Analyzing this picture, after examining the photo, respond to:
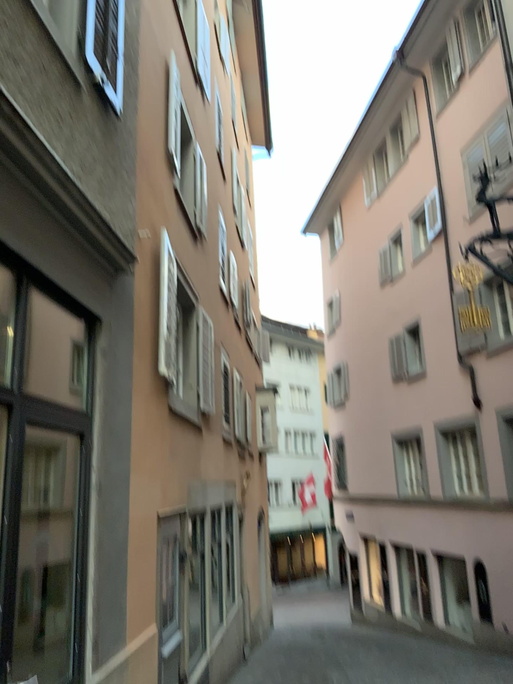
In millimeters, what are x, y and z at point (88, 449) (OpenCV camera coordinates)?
(-1077, 692, 3646)

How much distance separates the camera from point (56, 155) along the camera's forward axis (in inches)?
126

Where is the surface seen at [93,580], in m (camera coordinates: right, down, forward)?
(-1.02, 1.49, 3.56)

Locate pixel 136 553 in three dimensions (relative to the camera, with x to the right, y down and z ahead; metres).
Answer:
(-0.91, 1.61, 4.32)

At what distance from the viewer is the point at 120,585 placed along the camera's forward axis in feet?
13.1

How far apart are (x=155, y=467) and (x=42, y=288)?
2.25 m

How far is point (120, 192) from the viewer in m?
4.45

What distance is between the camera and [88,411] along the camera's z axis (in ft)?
12.0

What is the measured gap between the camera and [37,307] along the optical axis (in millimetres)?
3061

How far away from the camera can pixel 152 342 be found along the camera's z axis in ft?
16.2

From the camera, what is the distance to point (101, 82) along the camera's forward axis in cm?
410

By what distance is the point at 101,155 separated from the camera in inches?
161

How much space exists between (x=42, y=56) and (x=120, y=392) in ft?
7.19

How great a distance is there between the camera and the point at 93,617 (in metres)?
3.53
